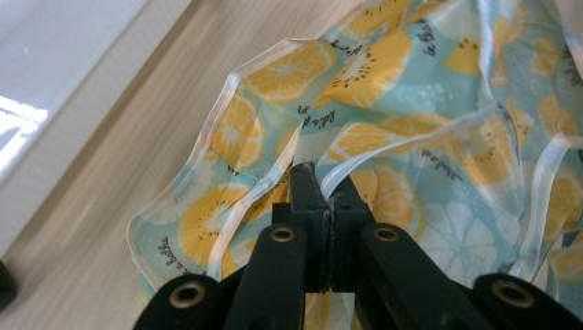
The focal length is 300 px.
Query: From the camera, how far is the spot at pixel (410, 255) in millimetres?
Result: 63
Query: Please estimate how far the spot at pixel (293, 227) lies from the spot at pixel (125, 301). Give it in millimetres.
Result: 192
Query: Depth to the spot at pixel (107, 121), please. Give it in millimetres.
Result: 258
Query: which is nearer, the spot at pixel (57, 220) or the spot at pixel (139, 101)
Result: spot at pixel (57, 220)
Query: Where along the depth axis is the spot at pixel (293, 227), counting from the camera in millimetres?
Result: 76
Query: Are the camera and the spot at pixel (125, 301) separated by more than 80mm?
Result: Yes.
